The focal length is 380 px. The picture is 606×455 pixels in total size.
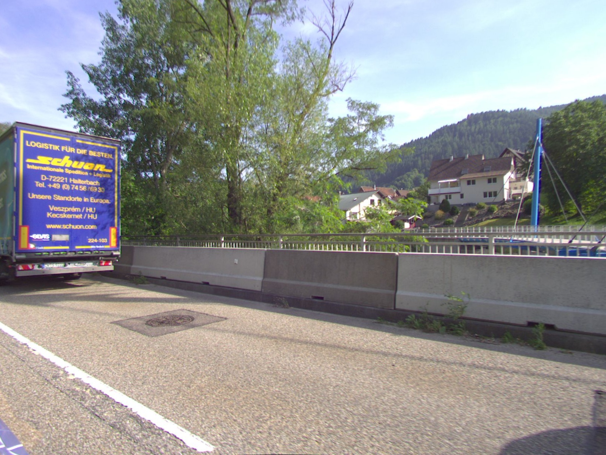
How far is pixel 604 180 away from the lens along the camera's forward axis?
5370 cm

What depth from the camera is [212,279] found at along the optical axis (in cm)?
915

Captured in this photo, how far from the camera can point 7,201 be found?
8.96 meters

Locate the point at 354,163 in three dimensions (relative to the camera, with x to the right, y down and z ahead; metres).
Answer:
(2.12, -2.56, 15.66)

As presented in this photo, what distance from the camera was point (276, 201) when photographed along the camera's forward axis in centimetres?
1378

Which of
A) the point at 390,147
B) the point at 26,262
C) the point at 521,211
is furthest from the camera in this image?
the point at 521,211

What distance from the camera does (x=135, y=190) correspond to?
389 inches

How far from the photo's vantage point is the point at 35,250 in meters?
8.08

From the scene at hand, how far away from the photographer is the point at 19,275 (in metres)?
9.55

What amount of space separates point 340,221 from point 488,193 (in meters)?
81.5

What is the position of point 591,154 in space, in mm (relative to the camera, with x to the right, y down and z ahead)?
(40514, -10035, 55221)

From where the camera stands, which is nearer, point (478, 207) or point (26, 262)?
point (26, 262)

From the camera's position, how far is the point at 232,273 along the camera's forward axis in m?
8.73

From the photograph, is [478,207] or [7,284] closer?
[7,284]

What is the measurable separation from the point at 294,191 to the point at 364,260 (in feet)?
25.6

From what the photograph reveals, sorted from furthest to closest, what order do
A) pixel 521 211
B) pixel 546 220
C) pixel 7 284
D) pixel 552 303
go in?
pixel 521 211
pixel 546 220
pixel 7 284
pixel 552 303

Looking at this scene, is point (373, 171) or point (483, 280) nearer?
point (483, 280)

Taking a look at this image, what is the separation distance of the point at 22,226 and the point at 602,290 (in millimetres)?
10423

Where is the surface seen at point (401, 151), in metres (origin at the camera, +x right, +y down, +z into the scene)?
(3.99, -3.02, 15.55)

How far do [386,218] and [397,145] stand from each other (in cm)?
598

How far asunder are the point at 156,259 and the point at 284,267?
505 cm

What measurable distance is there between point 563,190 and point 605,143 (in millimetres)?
8168

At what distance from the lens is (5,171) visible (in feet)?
30.3
